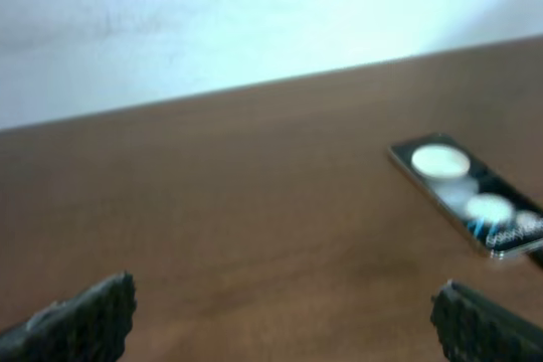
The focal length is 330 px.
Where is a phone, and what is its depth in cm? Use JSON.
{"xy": [510, 226], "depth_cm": 26.5}
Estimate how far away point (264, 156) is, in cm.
39.8
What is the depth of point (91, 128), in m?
0.521
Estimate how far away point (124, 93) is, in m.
0.552
